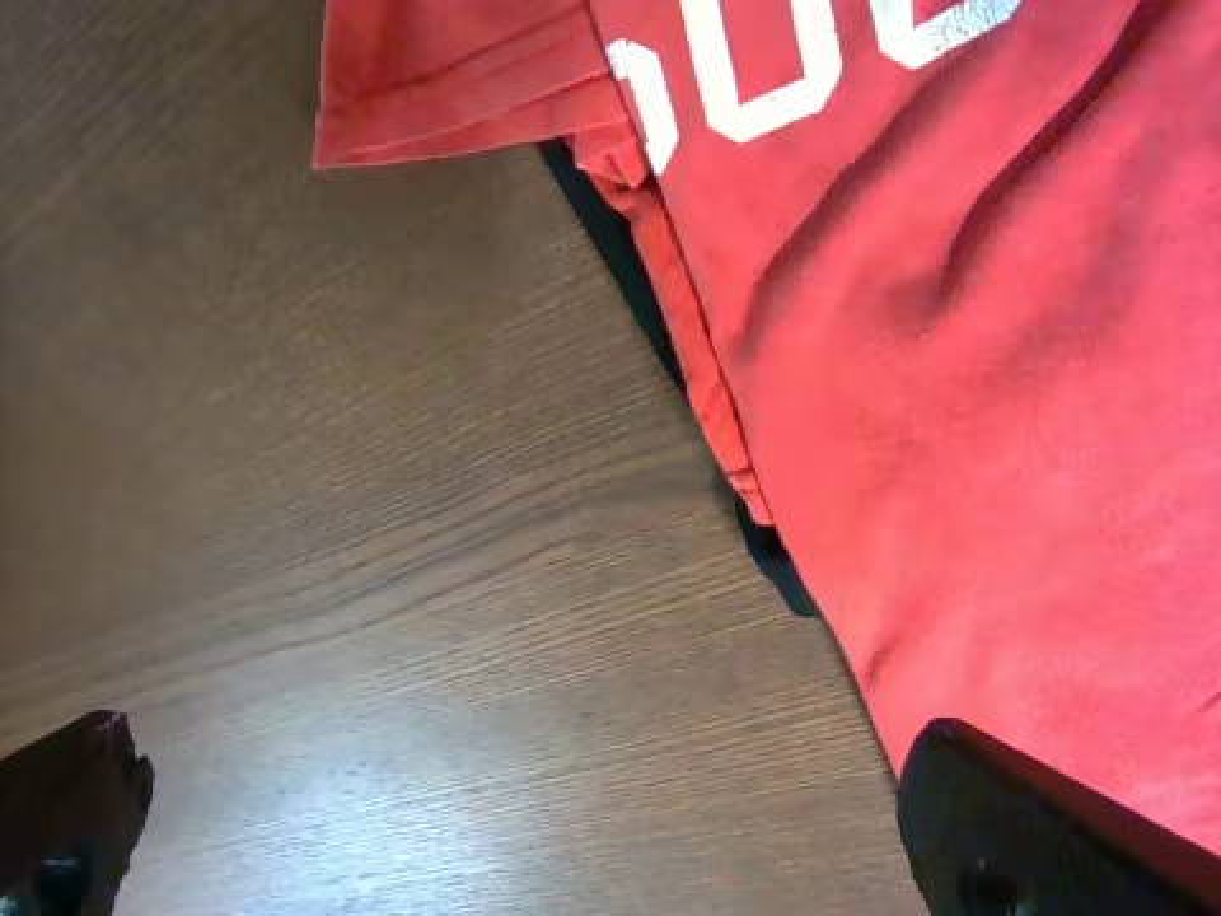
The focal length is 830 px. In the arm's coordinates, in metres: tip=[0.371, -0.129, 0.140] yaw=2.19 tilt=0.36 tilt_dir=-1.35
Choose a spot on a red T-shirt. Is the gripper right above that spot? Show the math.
Red T-shirt: at (978, 202)
Spot straight below the gripper: (697, 437)
Error right in the picture ≈ 0.057 m
Error up in the picture ≈ 0.063 m
Picture right, in the arm's axes = (cos(yaw), sin(yaw)) = (cos(2.19), sin(2.19)) = (-0.580, 0.814)
Picture up, in the arm's axes = (-sin(yaw), cos(yaw)) = (-0.814, -0.580)
Move = error right · picture right + error up · picture up = 0.057 · (-0.580, 0.814) + 0.063 · (-0.814, -0.580) = (-0.084, 0.010) m
Goal = tip + move = (0.371, -0.129) + (-0.084, 0.010) = (0.287, -0.119) m
Length of the move = √((-0.084)² + 0.010²) = 0.085 m
Lined up (within 0.02 m)? 0.085 ≥ 0.02, so no
